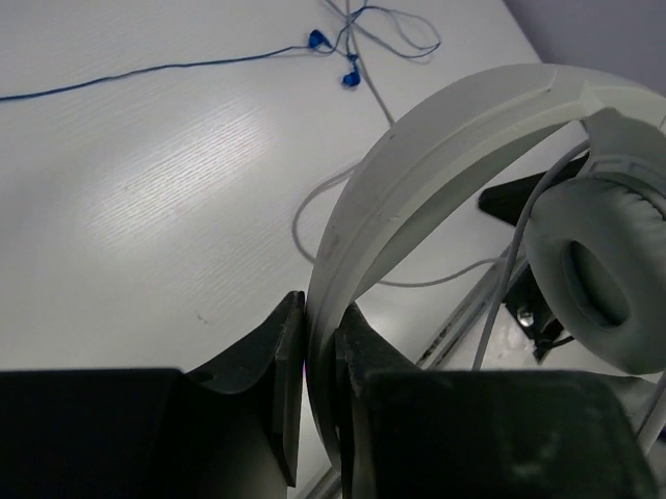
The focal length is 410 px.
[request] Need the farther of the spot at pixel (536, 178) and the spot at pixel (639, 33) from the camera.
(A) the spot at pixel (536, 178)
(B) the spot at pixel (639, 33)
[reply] (B) the spot at pixel (639, 33)
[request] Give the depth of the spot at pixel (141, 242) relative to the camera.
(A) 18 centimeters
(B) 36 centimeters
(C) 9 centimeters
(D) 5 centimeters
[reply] (B) 36 centimeters
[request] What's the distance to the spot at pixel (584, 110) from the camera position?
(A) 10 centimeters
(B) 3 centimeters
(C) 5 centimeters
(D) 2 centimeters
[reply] (A) 10 centimeters
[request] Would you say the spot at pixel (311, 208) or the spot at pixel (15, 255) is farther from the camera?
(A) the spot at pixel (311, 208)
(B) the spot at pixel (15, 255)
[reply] (A) the spot at pixel (311, 208)
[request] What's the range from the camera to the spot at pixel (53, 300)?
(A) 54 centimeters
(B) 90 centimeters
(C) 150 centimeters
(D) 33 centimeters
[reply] (D) 33 centimeters
